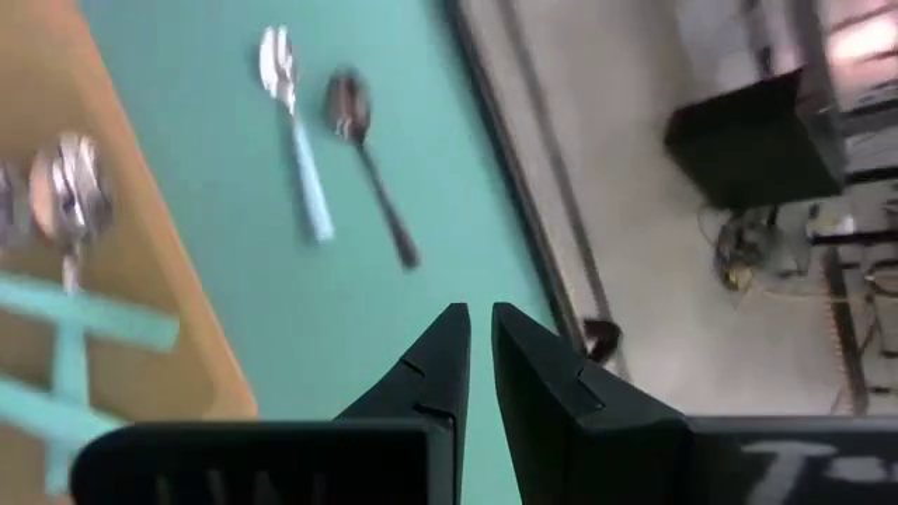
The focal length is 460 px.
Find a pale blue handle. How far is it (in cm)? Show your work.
Location: (313, 191)
Edge pixels: (293, 121), (326, 240)
Size in pixels = √((326 − 293)² + (240 − 121)²) = 123 px
Real size ≈ 9.6 cm
Distance = focal length × real size ÷ size in pixels = 460 × 9.6 ÷ 123 = 35.9 cm
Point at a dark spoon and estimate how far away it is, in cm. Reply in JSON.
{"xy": [347, 90], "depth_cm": 36.7}
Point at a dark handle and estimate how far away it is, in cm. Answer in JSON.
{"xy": [403, 240], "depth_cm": 40.4}
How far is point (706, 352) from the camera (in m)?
2.492
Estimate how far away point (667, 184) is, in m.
2.352
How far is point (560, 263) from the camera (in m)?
0.498
